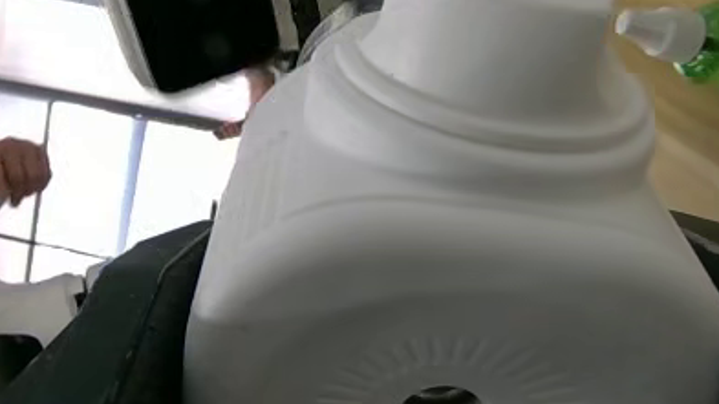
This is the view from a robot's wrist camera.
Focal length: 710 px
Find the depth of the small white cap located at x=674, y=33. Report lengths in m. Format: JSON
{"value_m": 0.374}
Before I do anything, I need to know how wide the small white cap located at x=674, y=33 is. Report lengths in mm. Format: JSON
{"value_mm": 26}
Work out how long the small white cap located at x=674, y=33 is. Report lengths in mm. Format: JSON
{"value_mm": 42}
